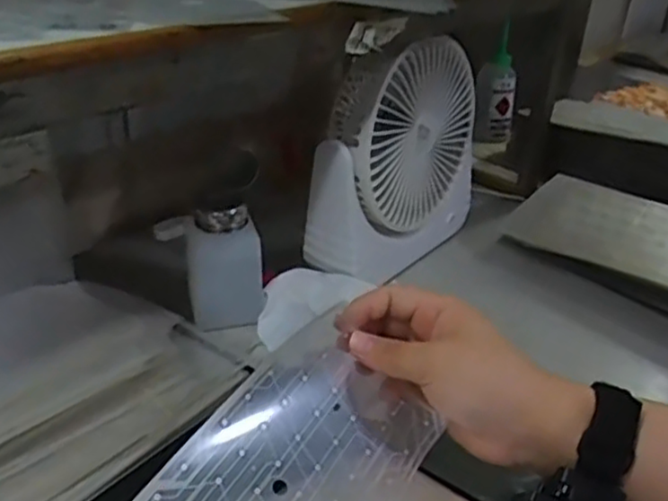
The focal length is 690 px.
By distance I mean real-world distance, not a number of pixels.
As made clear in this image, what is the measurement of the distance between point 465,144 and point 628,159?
0.276 m

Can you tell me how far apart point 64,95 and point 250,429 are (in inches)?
7.56

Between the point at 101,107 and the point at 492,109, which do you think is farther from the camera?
the point at 492,109

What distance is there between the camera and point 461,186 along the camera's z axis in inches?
26.53

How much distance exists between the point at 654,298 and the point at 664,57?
4.416 feet

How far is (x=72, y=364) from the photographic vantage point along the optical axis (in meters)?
0.434

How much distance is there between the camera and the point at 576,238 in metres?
0.636

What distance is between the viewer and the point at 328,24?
0.416 m

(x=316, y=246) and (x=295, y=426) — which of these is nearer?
(x=295, y=426)

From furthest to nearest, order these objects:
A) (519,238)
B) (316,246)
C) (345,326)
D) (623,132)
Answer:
(623,132) → (519,238) → (316,246) → (345,326)

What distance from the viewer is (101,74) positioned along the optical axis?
0.313m

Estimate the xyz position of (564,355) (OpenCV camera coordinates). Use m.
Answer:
(0.196, 0.089, 0.578)

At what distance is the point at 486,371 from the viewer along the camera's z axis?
0.378 meters

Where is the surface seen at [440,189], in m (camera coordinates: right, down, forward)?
(0.100, -0.057, 0.641)

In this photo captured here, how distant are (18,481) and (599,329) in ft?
1.448

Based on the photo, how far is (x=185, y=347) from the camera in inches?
19.64

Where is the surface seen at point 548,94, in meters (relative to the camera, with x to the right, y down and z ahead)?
(0.245, -0.178, 0.779)

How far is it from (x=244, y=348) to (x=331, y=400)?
0.133m

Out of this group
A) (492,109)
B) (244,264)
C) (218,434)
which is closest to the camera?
(218,434)

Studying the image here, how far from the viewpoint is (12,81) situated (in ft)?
0.934

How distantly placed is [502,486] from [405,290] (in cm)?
13.1

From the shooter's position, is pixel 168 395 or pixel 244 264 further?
pixel 244 264

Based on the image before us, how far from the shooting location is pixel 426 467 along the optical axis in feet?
1.396
